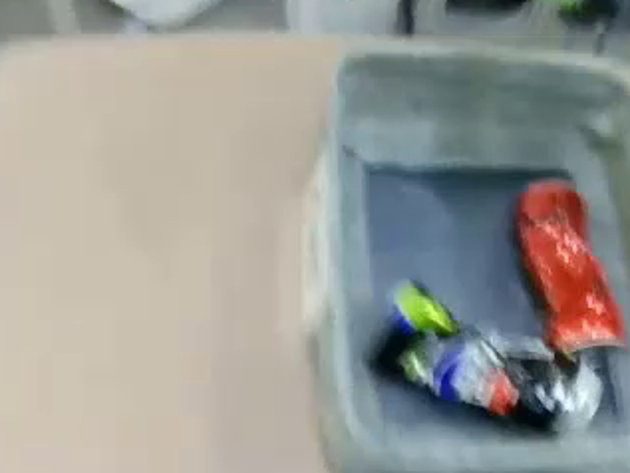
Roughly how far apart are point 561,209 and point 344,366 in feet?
0.670

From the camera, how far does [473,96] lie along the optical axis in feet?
1.660

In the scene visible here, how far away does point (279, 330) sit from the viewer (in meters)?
0.467

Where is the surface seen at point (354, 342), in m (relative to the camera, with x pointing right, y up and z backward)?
(0.025, -0.067, -0.451)

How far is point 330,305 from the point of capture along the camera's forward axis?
386mm

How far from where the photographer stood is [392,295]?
1.553 feet

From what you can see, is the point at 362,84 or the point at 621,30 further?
the point at 621,30

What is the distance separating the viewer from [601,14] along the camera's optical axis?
1.688 m

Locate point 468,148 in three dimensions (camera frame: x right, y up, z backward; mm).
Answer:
(112, 67, -527)

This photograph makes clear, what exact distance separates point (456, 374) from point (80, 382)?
0.782 ft

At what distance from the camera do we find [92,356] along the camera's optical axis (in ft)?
1.492

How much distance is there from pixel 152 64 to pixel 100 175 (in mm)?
118

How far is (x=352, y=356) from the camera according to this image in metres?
0.445

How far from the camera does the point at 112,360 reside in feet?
1.489

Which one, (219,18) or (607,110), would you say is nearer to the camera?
(607,110)

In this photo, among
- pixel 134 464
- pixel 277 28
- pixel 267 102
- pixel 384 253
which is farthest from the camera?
pixel 277 28

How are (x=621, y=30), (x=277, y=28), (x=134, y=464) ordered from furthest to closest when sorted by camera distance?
(x=277, y=28) > (x=621, y=30) > (x=134, y=464)

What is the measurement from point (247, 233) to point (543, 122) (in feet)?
0.766

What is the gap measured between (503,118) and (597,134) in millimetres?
77

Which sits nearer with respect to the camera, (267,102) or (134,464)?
(134,464)

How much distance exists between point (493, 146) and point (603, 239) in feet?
0.352

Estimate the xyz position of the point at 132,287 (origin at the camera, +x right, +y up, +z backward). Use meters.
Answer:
(-0.125, -0.032, -0.482)

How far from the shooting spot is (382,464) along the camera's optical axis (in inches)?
13.24
